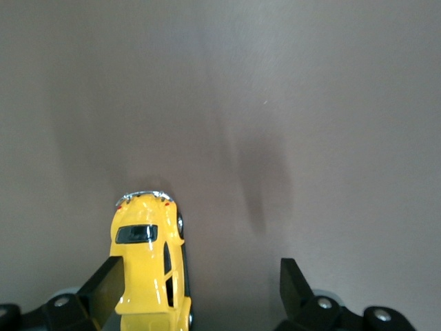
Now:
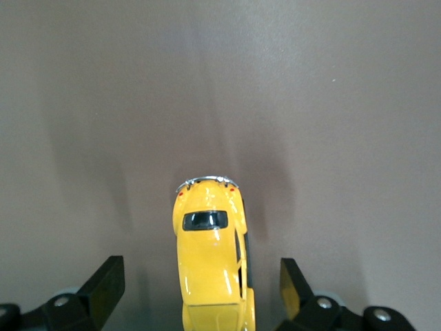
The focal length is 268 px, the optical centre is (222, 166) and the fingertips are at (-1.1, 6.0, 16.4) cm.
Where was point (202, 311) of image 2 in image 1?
[135, 319]
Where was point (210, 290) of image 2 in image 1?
[141, 300]
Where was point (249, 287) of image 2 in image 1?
[186, 296]
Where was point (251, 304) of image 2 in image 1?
[186, 312]
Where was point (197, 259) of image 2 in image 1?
[127, 273]
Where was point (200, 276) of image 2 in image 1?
[130, 289]
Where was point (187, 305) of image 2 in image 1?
[121, 314]
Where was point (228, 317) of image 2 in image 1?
[160, 325]
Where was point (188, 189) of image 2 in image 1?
[127, 203]
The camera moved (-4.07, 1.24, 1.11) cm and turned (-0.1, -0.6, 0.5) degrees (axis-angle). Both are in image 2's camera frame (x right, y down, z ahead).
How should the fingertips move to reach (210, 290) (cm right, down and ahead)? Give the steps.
Match in image 1: (141, 300)
Lens distortion: small
Corrected for the turn = (141, 300) rotated by (0.1, 0.6, -0.5) degrees = (145, 300)
Parallax in x = 145 - 210 = -65 px
Pixels from centre = 145 - 222 = -77 px
Depth = (focal length × move right - pixels from centre × move ahead) / parallax = (268 × (-4.07) - (-77) × 1.11) / (-65) = (-1090.76 - (-85.47)) / (-65) = -1005.29 / (-65) = 15.5 cm
Right of the camera = (x - centre x) × depth / focal length = (210 - 222) × 15.5 / 268 = -0.7 cm
Down from the camera = (y - centre y) × depth / focal length = (290 - 166) × 15.5 / 268 = 7.2 cm
Offset = (right, down, depth) - fingertips = (-0.7, 7.2, 15.5) - (-1.1, 6.0, 16.4) = (0.4, 1.2, -0.9) cm
Between the fingers? maybe
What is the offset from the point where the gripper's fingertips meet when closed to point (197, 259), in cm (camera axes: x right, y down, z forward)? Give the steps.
Match in image 1: (127, 273)
Lens distortion: small
Corrected for the turn = (127, 273) rotated by (0.1, 0.6, -0.5) degrees = (131, 273)
Parallax in x = 131 - 197 = -66 px
Pixels from centre = 131 - 222 = -91 px
Depth = (focal length × move right - pixels from centre × move ahead) / parallax = (268 × (-4.07) - (-91) × 1.11) / (-66) = (-1090.76 - (-101.01)) / (-66) = -989.75 / (-66) = 15.0 cm
Right of the camera = (x - centre x) × depth / focal length = (197 - 222) × 15.0 / 268 = -1.4 cm
Down from the camera = (y - centre y) × depth / focal length = (259 - 166) × 15.0 / 268 = 5.2 cm
Offset = (right, down, depth) - fingertips = (-1.4, 5.2, 15.0) - (-1.1, 6.0, 16.4) = (-0.3, -0.8, -1.4) cm
Between the fingers? yes
